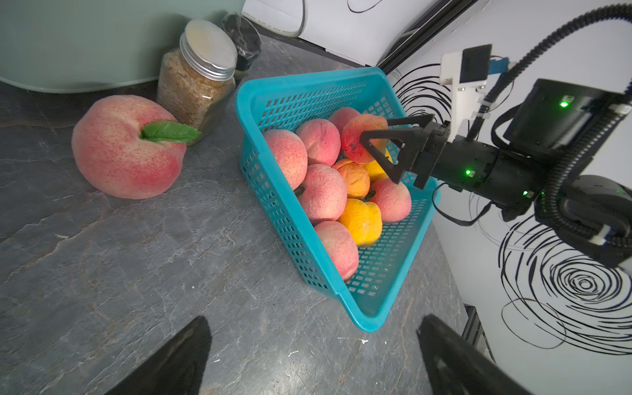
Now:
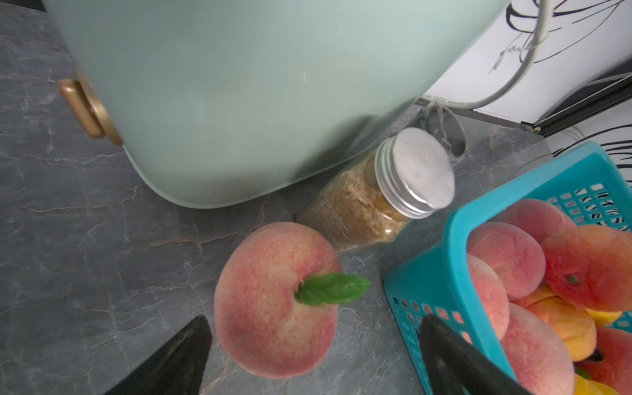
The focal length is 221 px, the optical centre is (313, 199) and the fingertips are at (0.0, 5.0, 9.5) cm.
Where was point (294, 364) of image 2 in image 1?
[141, 169]
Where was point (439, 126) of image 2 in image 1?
[237, 28]
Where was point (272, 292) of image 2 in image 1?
[116, 126]
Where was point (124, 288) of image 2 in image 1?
out of view
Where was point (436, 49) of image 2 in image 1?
out of view
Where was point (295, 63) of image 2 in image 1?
out of view
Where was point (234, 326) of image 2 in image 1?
[87, 147]
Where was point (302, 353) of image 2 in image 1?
[146, 163]
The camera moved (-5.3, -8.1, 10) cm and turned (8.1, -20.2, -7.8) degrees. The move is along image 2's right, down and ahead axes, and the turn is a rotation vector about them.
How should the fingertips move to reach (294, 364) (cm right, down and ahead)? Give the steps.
Same point in image 1: (141, 169)
Lens distortion: small
Without the rotation = (141, 169) rotated by (-8.1, 20.2, 7.8) degrees = (246, 189)
Shift in y = 189 − 364 = -175 px
Pixels from centre = 189 − 199 = -10 px
Depth = (focal length × move down − pixels from centre × move ahead) ÷ shift = (221 × (-8.1) − (-10) × 10) ÷ (-175) = (-1790.1 − (-100)) ÷ (-175) = -1690.1 ÷ (-175) = 9.7 cm
Right of the camera ≈ -0.9 cm
Down from the camera ≈ 6.7 cm
Offset = (right, down, depth) − fingertips = (-0.9, 6.7, 9.7) − (0.0, 5.0, 9.5) = (-0.9, 1.7, 0.2) cm
Would closing now pinch that exact spot? maybe
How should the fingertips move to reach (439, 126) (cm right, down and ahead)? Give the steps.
Same point in image 1: (237, 28)
Lens distortion: small
Without the rotation = (237, 28) rotated by (-8.1, 20.2, 7.8) degrees = (339, 76)
Shift in x = 339 − 439 = -100 px
Pixels from centre = 339 − 313 = 26 px
Depth = (focal length × move right − pixels from centre × move ahead) ÷ shift = (221 × (-5.3) − 26 × 10) ÷ (-100) = (-1171.3 − 260) ÷ (-100) = -1431.3 ÷ (-100) = 14.3 cm
Right of the camera ≈ 8.2 cm
Down from the camera ≈ -4.4 cm
Offset = (right, down, depth) − fingertips = (8.2, -4.4, 14.3) − (0.0, 5.0, 9.5) = (8.2, -9.4, 4.8) cm
Would closing now pinch that exact spot? no
